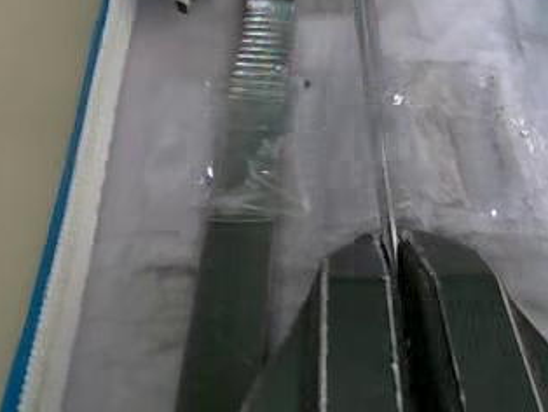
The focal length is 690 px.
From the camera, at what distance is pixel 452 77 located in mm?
127

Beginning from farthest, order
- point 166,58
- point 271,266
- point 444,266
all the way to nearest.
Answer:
point 166,58 > point 271,266 > point 444,266

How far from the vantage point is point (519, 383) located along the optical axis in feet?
0.205

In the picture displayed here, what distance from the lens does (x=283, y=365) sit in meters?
0.068

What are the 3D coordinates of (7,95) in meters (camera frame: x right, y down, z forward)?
(-0.053, -0.022, 0.143)

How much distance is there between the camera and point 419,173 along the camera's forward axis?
0.113 metres

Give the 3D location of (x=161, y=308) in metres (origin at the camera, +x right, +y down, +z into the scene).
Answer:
(-0.017, 0.015, 0.105)

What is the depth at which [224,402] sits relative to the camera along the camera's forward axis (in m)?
0.093

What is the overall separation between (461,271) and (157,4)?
0.292 ft

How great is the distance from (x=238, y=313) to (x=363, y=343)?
39mm

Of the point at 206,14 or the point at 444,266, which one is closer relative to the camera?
the point at 444,266

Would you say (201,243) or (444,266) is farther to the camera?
(201,243)

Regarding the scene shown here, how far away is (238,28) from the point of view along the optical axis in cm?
13.9

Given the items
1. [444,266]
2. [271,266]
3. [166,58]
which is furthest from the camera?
[166,58]

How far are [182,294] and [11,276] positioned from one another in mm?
33

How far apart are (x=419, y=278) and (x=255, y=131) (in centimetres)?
5.0

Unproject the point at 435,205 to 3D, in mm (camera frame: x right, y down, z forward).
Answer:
(26, 0, 109)

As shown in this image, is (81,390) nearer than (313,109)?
Yes

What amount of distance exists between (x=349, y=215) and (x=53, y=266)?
46 millimetres

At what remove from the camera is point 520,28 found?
134mm

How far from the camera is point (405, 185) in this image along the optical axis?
11.2cm

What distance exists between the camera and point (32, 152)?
134mm

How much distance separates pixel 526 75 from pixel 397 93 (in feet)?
0.083
